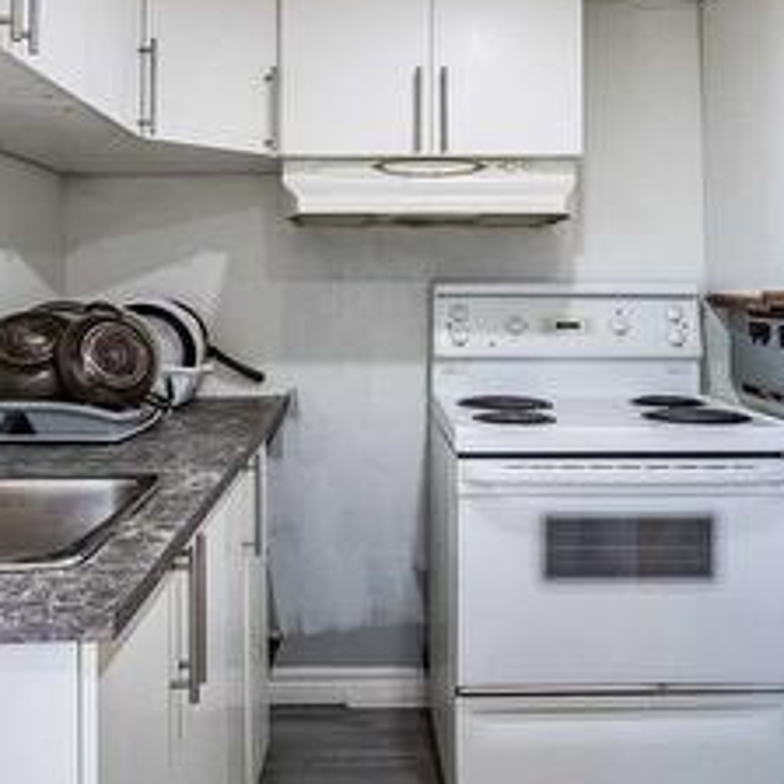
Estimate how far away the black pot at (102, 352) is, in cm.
213.5
